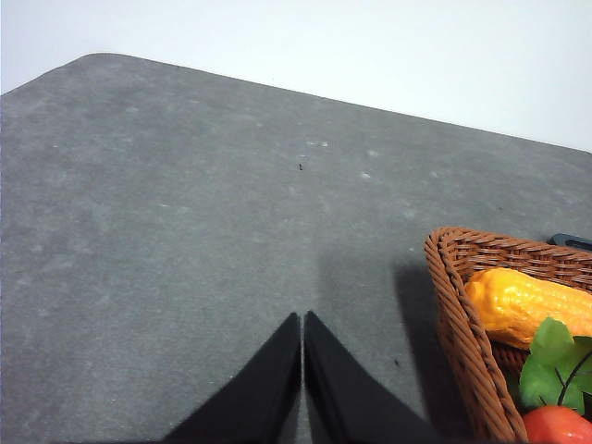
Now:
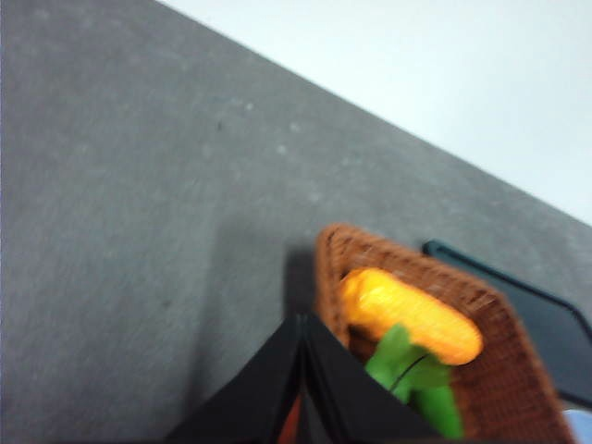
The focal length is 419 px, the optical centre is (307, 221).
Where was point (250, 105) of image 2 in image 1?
[325, 143]
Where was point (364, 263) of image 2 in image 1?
[486, 265]
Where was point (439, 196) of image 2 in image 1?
[550, 188]
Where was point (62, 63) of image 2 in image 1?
[155, 144]
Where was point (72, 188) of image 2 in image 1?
[179, 245]
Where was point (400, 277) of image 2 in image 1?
[532, 274]
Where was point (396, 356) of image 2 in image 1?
[556, 356]
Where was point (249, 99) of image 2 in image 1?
[323, 138]
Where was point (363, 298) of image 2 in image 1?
[495, 300]
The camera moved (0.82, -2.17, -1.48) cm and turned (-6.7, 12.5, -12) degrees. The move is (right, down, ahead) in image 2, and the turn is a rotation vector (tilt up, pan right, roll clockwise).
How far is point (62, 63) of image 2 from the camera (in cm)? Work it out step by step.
Same point in image 1: (155, 144)
Lens distortion: small
With the camera's turn undone = (155, 144) rotated by (6.7, -12.5, 12) degrees = (62, 35)
Disparity in y = 35 - 63 = -28 px
Pixels from centre = 35 - 221 = -186 px
Depth = (focal length · move down - pixels from centre · move ahead) / disparity = (419 · (-2.17) - (-186) · (-1.48)) / (-28) = (-909.23 - 275.28) / (-28) = -1184.51 / (-28) = 42.3 cm
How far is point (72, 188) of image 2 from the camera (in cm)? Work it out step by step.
Same point in image 1: (179, 245)
Lens distortion: small
With the camera's turn undone = (179, 245) rotated by (6.7, -12.5, 12) degrees = (73, 156)
Disparity in y = 156 - 188 = -32 px
Pixels from centre = 156 - 221 = -65 px
Depth = (focal length · move down - pixels from centre · move ahead) / disparity = (419 · (-2.17) - (-65) · (-1.48)) / (-32) = (-909.23 - 96.2) / (-32) = -1005.43 / (-32) = 31.4 cm
